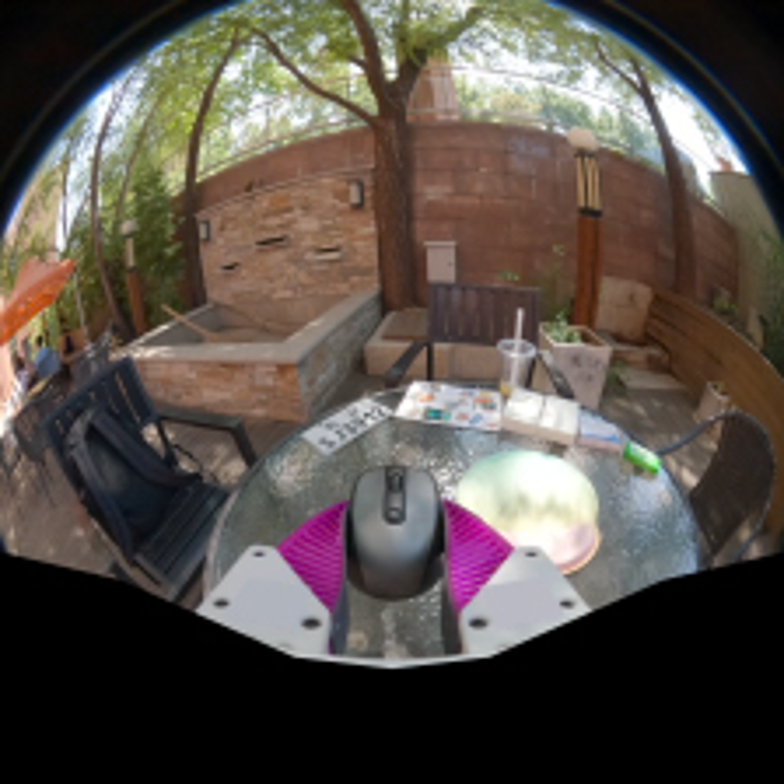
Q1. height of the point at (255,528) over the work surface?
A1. 0.0 inches

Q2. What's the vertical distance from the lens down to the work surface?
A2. 13.8 inches

